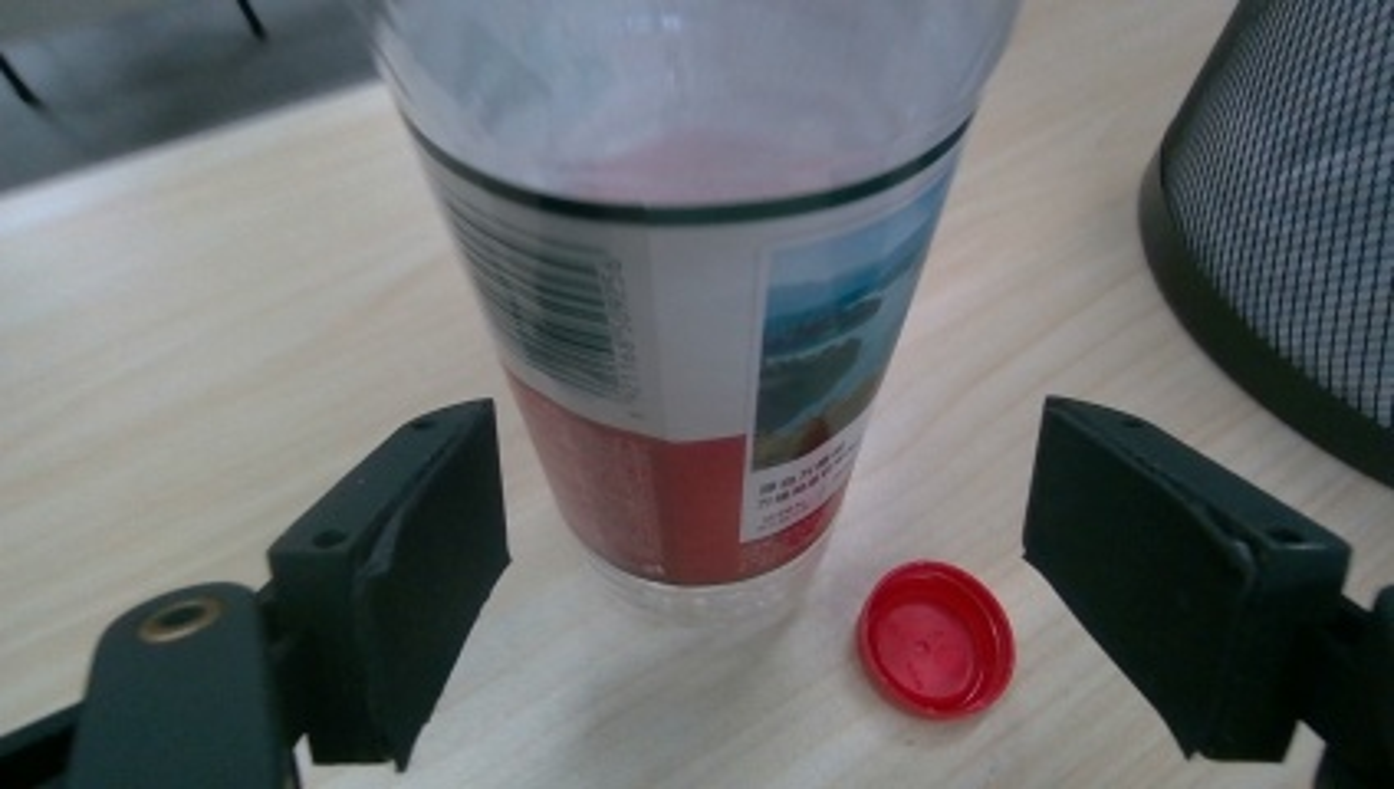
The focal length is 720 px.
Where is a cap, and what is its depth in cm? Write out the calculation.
Location: (935, 636)
Edge pixels: (937, 563), (937, 718)
Apparent span = 718 - 563 = 155 px
Actual span ~ 3.3 cm
Depth = focal length * actual span / apparent span = 720 * 3.3 / 155 = 15.3 cm
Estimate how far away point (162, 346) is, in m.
0.21
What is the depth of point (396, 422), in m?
0.20
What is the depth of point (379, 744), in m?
0.07
